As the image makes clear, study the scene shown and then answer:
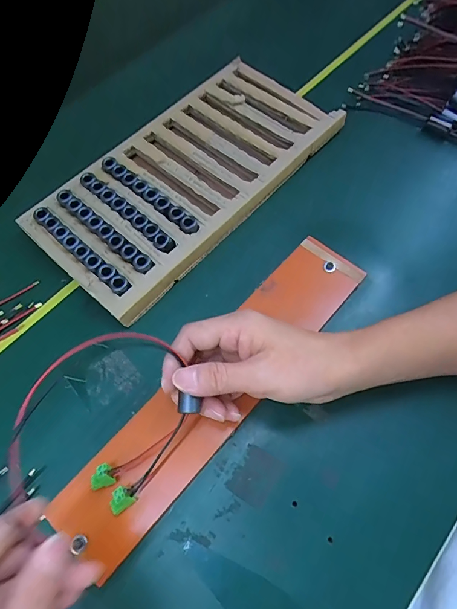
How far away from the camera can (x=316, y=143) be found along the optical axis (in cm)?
43.8

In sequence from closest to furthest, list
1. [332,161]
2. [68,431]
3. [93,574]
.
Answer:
1. [93,574]
2. [68,431]
3. [332,161]

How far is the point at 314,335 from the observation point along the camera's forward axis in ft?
0.92

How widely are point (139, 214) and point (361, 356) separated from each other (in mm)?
258

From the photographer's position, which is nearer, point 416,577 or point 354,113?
point 416,577

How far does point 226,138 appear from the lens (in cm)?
46.4

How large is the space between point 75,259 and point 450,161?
0.44 metres

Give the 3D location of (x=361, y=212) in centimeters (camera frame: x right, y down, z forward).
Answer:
(15.5, -10.7, 43.5)

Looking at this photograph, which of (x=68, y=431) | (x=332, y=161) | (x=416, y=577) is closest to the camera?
(x=416, y=577)

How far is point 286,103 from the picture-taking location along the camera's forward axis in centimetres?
47.0

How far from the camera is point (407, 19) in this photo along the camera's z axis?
449 millimetres

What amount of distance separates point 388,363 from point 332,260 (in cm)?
13.6

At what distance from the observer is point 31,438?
0.33 metres

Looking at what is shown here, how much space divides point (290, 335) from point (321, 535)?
0.16 meters

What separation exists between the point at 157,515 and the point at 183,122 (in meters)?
0.43

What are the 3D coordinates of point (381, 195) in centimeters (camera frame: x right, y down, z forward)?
(18.1, -12.9, 44.2)

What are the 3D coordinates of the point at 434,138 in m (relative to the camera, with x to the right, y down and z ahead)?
(0.258, -0.207, 0.468)

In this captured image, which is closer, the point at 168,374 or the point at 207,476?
the point at 168,374

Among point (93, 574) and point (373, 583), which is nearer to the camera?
point (93, 574)

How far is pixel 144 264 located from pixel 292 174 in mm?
214

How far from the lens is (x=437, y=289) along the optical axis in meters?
0.39

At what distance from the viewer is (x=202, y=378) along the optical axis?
268mm

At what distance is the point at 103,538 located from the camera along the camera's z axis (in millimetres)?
284
